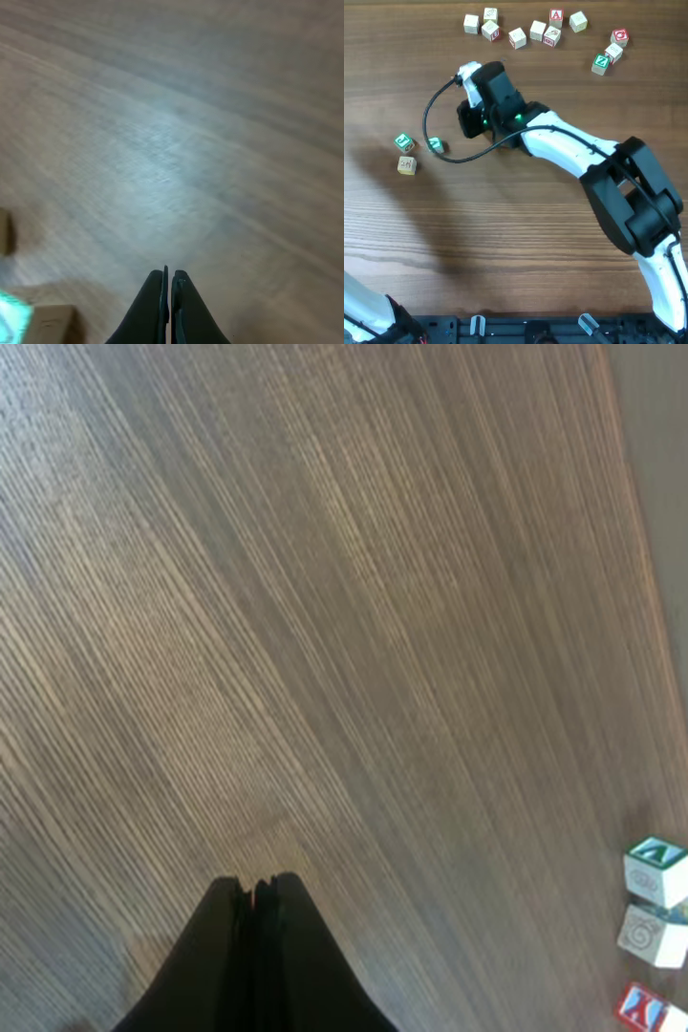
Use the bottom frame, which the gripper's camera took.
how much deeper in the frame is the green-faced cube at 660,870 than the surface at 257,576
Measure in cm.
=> 14.9 centimetres
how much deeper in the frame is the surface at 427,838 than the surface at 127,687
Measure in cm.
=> 10.1 centimetres
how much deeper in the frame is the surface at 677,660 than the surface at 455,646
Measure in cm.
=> 10.0 centimetres
